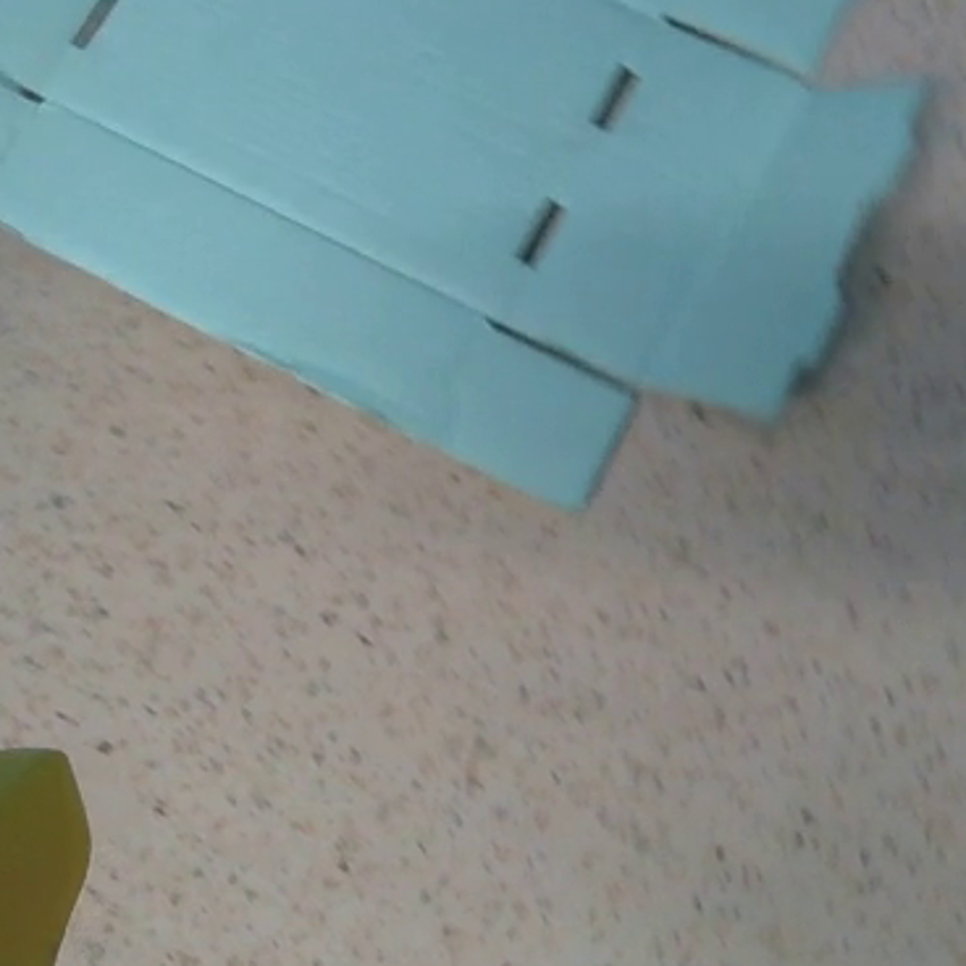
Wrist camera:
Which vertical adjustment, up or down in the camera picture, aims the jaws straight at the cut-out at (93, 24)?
up
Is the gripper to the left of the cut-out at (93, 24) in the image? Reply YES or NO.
NO.
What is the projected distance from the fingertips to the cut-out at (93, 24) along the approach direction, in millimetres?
248
